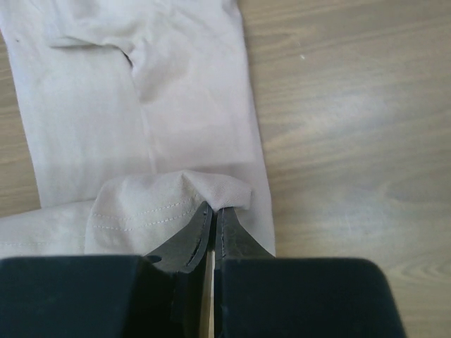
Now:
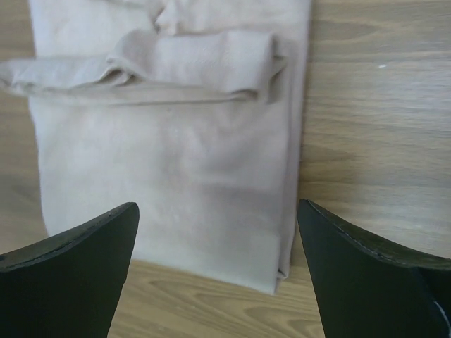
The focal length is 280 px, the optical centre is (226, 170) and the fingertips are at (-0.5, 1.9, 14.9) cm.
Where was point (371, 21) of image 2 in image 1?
[286, 30]
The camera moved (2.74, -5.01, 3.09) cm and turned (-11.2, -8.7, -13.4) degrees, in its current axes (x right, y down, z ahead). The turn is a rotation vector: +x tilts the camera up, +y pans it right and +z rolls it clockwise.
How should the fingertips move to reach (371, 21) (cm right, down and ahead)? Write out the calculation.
Same point in image 1: (286, 30)
Lens distortion: small
With the camera's turn undone = (286, 30) rotated by (11.2, 8.7, 13.4) degrees = (388, -30)
Shift in y = -30 − 21 = -51 px
Pixels from centre = -30 − 170 = -200 px
Depth = (focal length × move down − pixels from centre × move ahead) / shift = (280 × (-5.01) − (-200) × 3.09) / (-51) = (-1402.8 − (-618)) / (-51) = -784.8 / (-51) = 15.4 cm
Right of the camera ≈ 8.1 cm
Down from the camera ≈ -8.4 cm
From the fingertips = (right, down, depth) − fingertips = (8.1, -8.4, 15.4) − (-0.5, 1.9, 14.9) = (8.6, -10.3, 0.5) cm
Between the fingers? no
